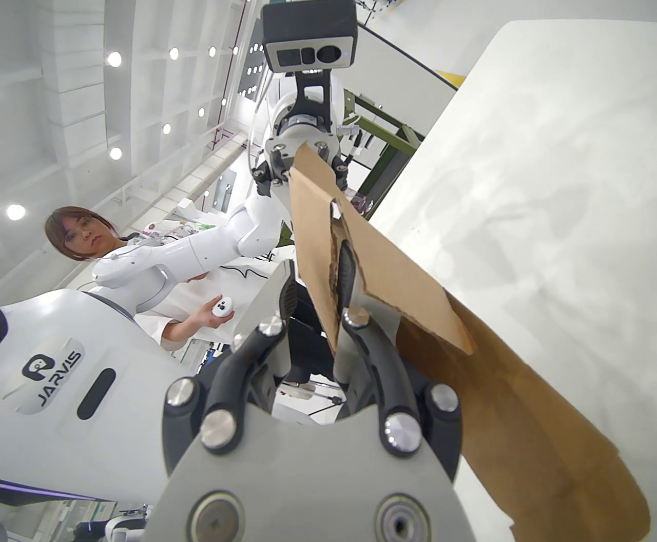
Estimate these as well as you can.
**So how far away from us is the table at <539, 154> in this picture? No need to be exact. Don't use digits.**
twenty-six centimetres

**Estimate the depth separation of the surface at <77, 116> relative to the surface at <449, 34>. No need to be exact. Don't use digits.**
one hundred ninety-five centimetres

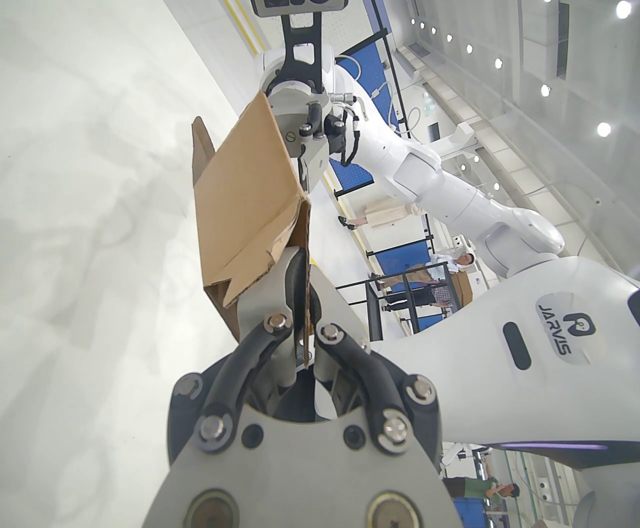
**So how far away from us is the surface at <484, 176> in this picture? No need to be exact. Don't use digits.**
four hundred sixty-nine centimetres

